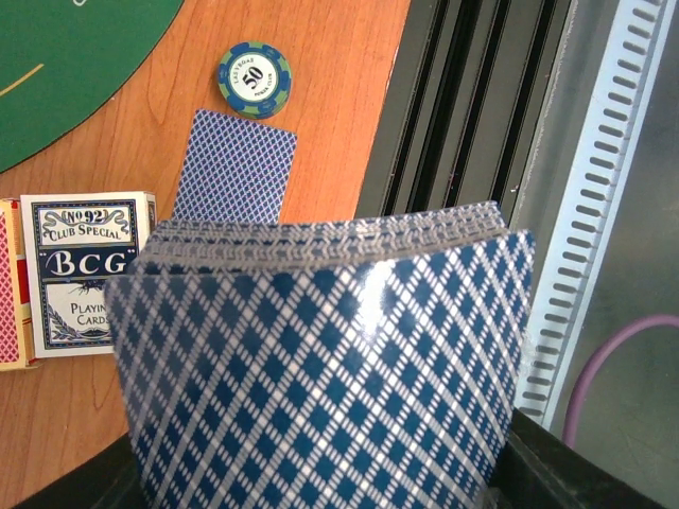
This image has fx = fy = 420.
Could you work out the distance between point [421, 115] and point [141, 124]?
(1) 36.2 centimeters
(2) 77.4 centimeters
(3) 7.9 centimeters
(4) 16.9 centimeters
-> 4
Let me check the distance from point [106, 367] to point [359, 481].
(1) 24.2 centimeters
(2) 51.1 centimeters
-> 1
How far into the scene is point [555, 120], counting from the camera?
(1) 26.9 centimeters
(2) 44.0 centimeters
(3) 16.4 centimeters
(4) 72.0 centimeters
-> 1
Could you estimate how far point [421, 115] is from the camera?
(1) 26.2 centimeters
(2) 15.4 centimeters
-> 1
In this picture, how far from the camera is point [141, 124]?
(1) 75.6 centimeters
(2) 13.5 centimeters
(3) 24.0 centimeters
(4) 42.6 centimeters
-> 3
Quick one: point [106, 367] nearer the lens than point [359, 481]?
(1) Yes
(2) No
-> 2
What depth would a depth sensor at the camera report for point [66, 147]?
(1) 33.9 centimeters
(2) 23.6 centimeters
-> 2
